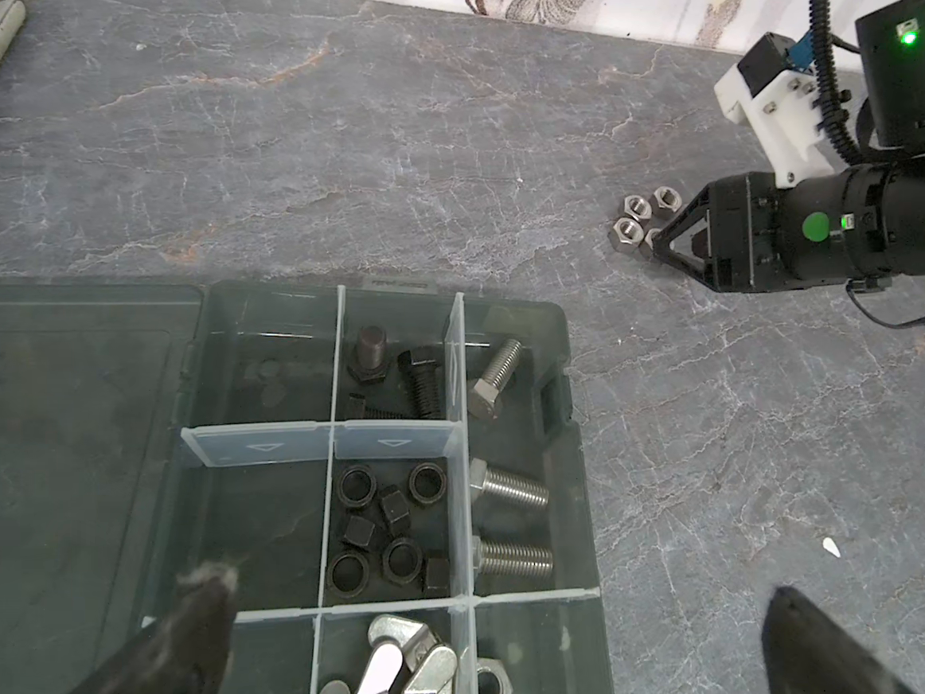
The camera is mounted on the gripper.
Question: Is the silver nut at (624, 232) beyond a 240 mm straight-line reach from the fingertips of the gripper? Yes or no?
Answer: yes

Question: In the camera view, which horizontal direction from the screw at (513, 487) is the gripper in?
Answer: left

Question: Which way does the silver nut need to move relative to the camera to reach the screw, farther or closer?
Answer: closer

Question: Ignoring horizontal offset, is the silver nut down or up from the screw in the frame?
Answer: up

